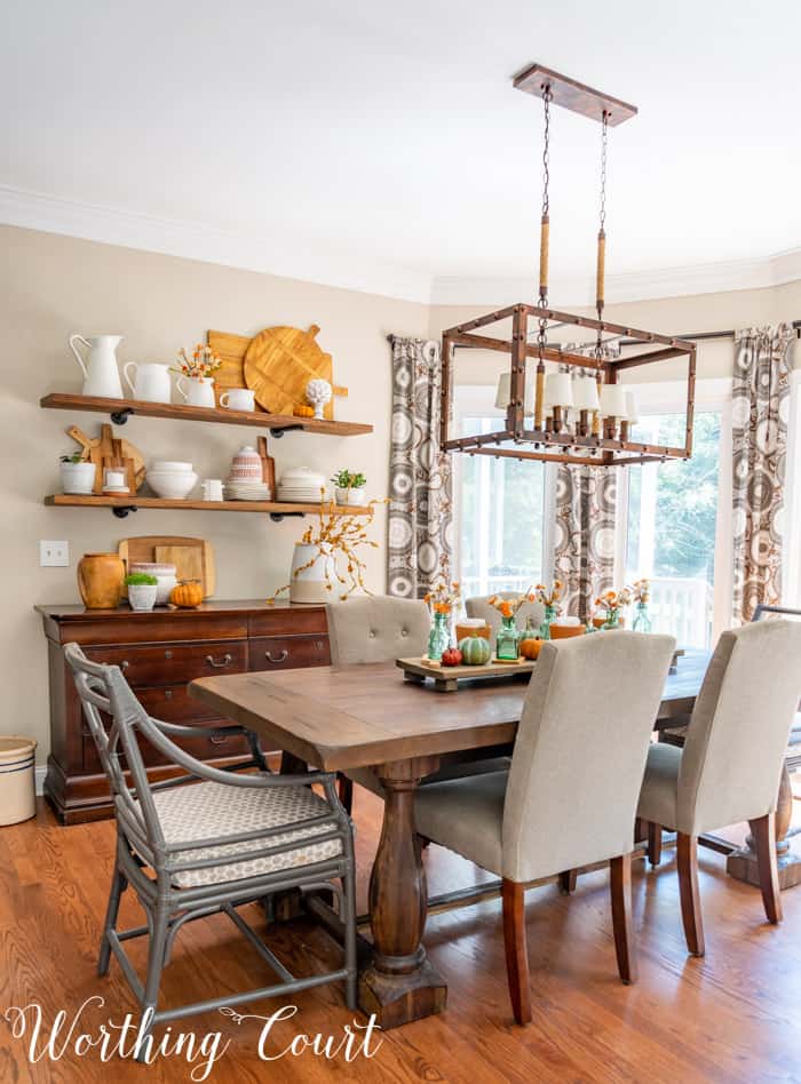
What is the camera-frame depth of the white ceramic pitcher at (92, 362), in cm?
392.2
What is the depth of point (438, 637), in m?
2.893
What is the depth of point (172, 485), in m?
4.148
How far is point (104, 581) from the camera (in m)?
3.895
